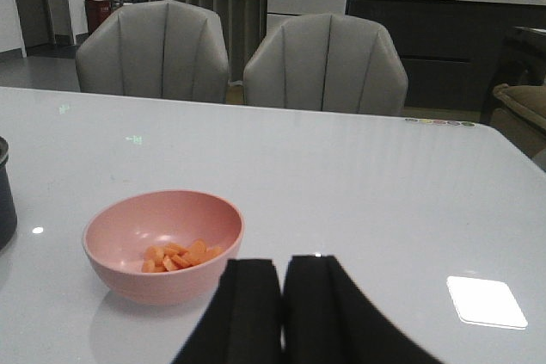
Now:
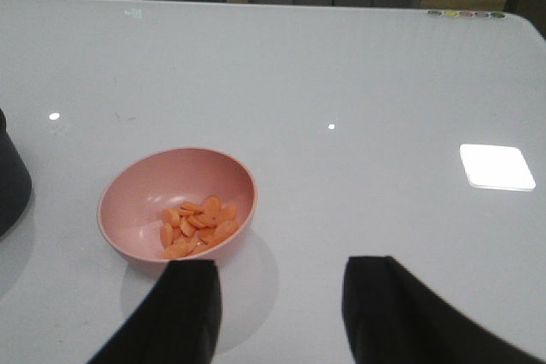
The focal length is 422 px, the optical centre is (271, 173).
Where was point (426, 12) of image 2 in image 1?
[404, 119]
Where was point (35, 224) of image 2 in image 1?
[15, 259]
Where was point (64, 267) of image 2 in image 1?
[37, 298]
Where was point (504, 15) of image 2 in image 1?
[473, 124]
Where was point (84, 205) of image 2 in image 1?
[68, 246]
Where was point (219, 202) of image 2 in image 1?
[205, 245]
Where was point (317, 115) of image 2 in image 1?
[304, 186]
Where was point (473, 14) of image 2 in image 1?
[445, 122]
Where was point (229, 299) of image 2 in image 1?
hidden
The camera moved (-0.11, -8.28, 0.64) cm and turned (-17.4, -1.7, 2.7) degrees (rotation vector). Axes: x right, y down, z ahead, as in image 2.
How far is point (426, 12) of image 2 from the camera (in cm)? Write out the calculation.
In image 1: (404, 119)
Lens distortion: small
With the camera's turn undone = (404, 119) rotated by (17.4, 1.7, -2.7) degrees = (425, -30)
Shift in y = -30 - 12 = -42 px
Pixels from centre = -30 - 173 = -203 px
Depth = (focal length * move down - pixels from centre * move ahead) / shift = (422 * (-8.28) - (-203) * 0.64) / (-42) = (-3494.16 - (-129.92)) / (-42) = -3364.24 / (-42) = 80.1 cm
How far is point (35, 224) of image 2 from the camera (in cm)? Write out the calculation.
In image 1: (15, 259)
Lens distortion: small
With the camera's turn undone = (15, 259) rotated by (17.4, 1.7, -2.7) degrees = (38, 140)
Shift in y = 140 - 224 = -84 px
Pixels from centre = 140 - 173 = -33 px
Depth = (focal length * move down - pixels from centre * move ahead) / shift = (422 * (-8.28) - (-33) * 0.64) / (-84) = (-3494.16 - (-21.12)) / (-84) = -3473.04 / (-84) = 41.3 cm
